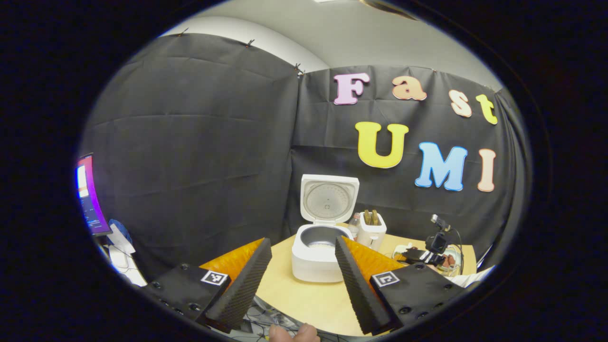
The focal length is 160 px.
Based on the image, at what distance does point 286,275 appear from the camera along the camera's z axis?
0.508m

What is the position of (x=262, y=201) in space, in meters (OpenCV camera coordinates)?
(-0.314, 0.229, 1.093)

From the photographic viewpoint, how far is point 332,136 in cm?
111.3

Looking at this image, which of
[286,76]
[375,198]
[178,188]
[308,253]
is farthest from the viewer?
[286,76]

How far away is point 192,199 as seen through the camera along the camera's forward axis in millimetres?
662

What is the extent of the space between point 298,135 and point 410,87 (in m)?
1.054

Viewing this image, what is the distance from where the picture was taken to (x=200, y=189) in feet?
2.315

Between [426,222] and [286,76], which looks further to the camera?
[286,76]

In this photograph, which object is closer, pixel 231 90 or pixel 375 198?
pixel 231 90

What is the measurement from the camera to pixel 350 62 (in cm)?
233.9

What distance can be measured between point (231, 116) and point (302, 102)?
0.737 metres

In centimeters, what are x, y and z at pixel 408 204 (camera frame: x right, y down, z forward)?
(70.0, 23.3, 82.5)

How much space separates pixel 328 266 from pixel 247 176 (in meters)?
0.798

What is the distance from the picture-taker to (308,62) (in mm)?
2105

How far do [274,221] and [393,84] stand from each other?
1.586m

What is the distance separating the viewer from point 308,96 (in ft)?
4.098

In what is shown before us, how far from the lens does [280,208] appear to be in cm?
124.8

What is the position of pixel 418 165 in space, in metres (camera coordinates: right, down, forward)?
(0.733, -0.068, 0.775)

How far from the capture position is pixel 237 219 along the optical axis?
36.26 inches

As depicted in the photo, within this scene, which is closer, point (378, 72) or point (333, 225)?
point (333, 225)

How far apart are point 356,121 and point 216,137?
3.100 ft

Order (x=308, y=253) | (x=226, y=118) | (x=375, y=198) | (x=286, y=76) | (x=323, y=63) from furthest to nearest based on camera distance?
(x=323, y=63) → (x=286, y=76) → (x=375, y=198) → (x=226, y=118) → (x=308, y=253)

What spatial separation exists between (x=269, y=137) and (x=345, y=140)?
56.2 cm
